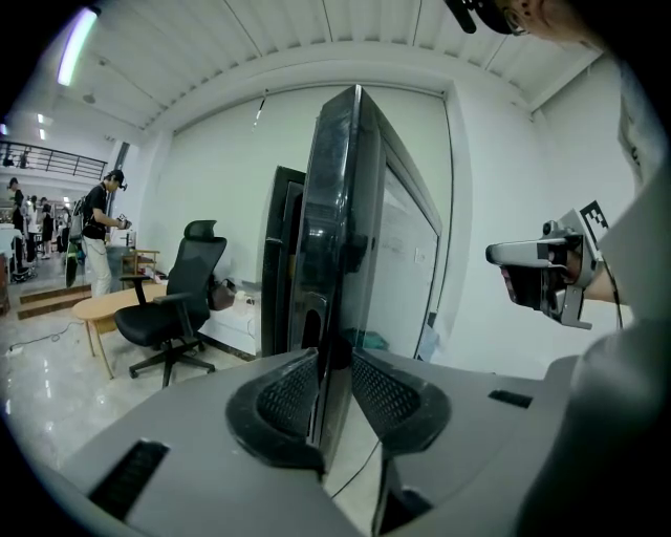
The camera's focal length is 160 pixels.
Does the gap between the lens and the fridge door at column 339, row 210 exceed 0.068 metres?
yes
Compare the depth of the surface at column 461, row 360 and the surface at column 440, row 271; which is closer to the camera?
Looking at the surface at column 461, row 360 and the surface at column 440, row 271, what sits nearer the lens is the surface at column 461, row 360.
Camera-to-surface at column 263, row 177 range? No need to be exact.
The surface at column 263, row 177 has a depth from the camera of 1.13 metres.
